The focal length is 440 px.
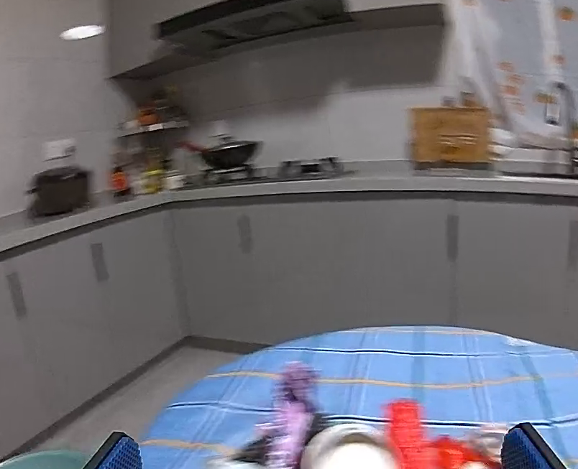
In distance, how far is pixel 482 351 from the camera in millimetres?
571

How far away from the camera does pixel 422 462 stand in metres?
0.259

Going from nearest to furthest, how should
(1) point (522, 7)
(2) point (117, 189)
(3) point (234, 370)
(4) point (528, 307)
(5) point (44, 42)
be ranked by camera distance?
1. (3) point (234, 370)
2. (4) point (528, 307)
3. (1) point (522, 7)
4. (5) point (44, 42)
5. (2) point (117, 189)

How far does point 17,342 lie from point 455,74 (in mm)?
2063

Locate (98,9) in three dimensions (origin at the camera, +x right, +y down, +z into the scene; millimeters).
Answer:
(-1091, -1329, 2154)

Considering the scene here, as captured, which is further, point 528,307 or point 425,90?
point 425,90

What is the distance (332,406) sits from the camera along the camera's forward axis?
1.592 ft

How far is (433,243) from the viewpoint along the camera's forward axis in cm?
149.1

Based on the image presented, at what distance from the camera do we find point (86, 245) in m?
1.563

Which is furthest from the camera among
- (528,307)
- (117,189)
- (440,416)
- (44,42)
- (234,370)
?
(117,189)

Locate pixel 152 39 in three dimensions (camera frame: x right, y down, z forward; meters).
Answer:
(-0.714, -1.038, 2.096)

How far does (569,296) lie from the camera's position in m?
1.300

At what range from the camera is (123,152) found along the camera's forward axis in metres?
2.374

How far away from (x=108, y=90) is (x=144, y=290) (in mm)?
1227

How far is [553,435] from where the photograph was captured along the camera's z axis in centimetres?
36.6

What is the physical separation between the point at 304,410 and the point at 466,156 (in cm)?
169.1

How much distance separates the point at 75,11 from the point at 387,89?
1712mm

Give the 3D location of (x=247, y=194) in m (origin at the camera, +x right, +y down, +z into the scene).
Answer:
(-0.164, -0.162, 1.763)

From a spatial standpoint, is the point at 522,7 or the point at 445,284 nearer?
the point at 445,284

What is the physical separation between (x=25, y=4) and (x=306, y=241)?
185.6cm

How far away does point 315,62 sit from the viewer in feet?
6.979

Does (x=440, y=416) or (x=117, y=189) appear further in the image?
(x=117, y=189)

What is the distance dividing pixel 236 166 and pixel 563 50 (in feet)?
5.405
